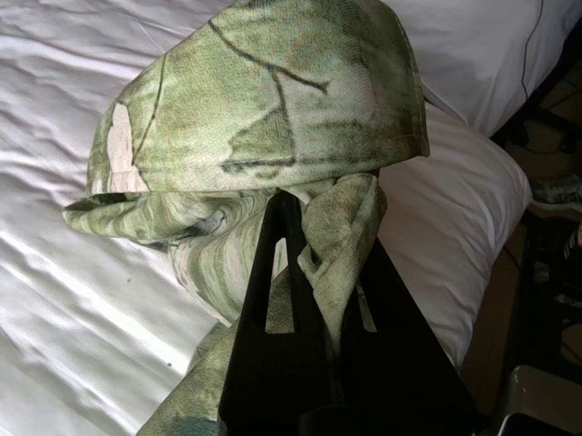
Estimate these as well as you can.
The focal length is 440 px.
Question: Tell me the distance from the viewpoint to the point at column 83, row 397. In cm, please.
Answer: 36.1 cm

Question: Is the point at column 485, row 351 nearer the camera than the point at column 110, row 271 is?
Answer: no

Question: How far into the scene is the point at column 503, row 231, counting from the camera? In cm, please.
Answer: 63.5 cm

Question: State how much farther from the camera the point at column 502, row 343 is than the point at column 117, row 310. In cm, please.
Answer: 12.3 cm

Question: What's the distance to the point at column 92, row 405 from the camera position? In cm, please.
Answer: 35.8 cm

